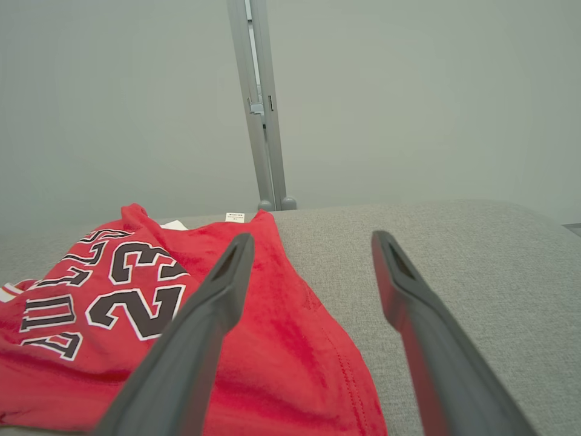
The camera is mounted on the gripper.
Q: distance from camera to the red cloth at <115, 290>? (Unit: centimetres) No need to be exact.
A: Around 26 cm
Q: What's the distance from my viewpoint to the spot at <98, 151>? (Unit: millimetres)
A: Around 665 mm
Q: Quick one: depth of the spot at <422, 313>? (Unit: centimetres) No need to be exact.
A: Around 7 cm
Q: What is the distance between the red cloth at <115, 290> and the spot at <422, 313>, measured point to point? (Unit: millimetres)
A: Around 267 mm
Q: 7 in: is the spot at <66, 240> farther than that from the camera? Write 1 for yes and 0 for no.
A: 1
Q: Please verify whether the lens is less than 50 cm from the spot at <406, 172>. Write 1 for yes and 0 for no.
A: 0
